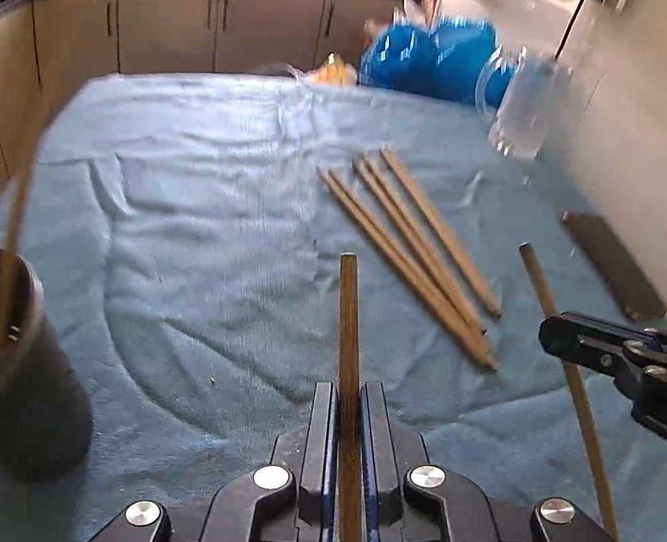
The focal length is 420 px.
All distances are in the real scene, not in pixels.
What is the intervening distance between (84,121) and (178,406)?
384 millimetres

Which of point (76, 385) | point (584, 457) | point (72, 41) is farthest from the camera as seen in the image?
point (72, 41)

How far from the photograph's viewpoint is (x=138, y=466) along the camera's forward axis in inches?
7.37

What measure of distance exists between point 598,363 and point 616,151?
60.0 cm

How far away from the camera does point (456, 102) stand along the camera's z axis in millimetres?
757

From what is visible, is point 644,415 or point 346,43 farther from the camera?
point 346,43

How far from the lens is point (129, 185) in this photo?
0.344 meters

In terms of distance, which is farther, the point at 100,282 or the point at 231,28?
the point at 231,28

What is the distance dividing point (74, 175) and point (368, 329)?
311 millimetres

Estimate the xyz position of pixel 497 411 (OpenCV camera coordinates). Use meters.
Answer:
(0.110, 0.094, 0.254)

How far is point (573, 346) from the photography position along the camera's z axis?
15.4 cm

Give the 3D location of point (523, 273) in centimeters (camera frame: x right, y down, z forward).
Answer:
(17.6, 0.1, 36.0)

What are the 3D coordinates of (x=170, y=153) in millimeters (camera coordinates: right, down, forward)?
(-165, -119, 388)

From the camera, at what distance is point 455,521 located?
6.3 cm

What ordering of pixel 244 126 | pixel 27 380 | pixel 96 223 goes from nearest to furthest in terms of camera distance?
1. pixel 27 380
2. pixel 96 223
3. pixel 244 126

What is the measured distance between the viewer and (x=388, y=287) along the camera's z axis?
1.036ft

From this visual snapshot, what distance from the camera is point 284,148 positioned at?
0.429 metres

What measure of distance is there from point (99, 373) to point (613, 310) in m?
0.447

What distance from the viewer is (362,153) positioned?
0.451 meters

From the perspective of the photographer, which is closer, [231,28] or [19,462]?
[19,462]

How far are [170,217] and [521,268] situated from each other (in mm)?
316

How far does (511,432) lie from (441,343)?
0.082 metres

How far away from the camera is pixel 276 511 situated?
0.072m
